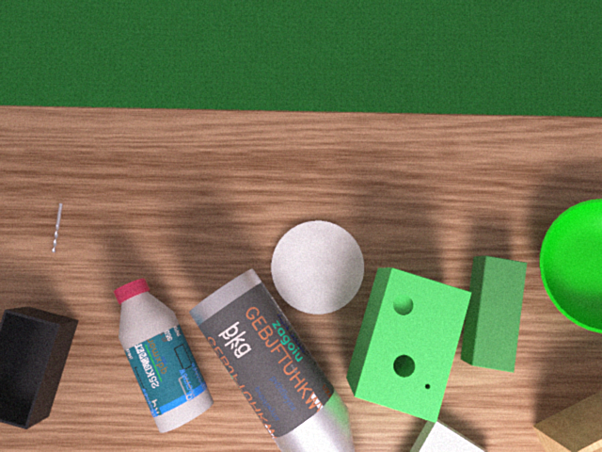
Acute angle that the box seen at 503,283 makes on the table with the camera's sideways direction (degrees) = 80 deg
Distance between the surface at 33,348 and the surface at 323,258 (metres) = 0.30 m
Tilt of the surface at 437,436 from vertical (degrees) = 90 deg
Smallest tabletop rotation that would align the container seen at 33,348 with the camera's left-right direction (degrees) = 75 deg
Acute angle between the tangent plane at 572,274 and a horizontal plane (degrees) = 0 deg
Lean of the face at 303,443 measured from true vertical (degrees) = 74 deg
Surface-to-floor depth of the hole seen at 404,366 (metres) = 0.03 m
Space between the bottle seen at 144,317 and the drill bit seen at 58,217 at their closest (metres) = 0.08 m
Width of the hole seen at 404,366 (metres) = 0.02 m
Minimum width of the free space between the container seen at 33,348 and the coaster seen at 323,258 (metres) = 0.20 m
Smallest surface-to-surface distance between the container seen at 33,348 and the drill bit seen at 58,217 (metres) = 0.06 m
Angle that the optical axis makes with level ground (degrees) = 84 deg
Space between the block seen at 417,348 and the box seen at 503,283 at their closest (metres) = 0.02 m
